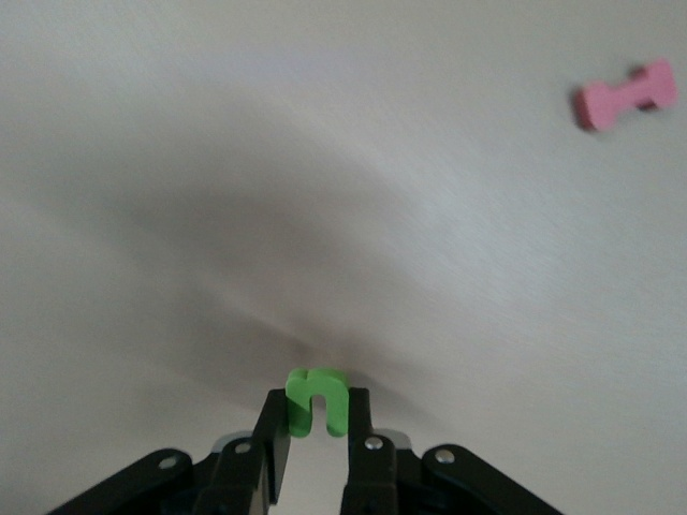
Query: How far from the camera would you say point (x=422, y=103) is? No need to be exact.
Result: 16 centimeters.
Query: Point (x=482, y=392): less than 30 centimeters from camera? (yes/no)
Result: Yes.
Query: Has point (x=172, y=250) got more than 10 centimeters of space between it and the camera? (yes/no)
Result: Yes.
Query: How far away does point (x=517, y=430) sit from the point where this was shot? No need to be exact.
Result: 17 centimeters.
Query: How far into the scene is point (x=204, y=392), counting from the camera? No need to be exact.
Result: 17 centimeters.
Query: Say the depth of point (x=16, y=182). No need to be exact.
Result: 16 centimeters.
